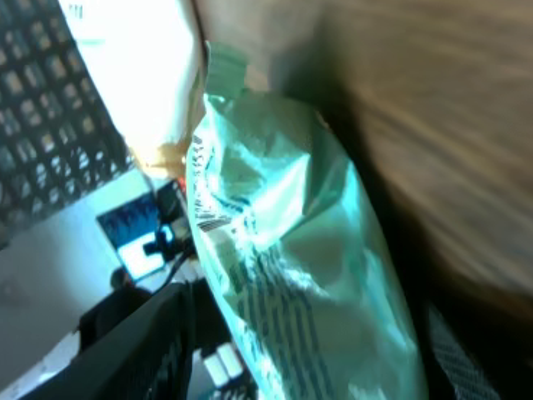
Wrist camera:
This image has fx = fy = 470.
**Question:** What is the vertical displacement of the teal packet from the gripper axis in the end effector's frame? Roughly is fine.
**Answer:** Up 22 millimetres

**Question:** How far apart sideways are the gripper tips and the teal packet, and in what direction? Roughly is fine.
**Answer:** Left 4 millimetres

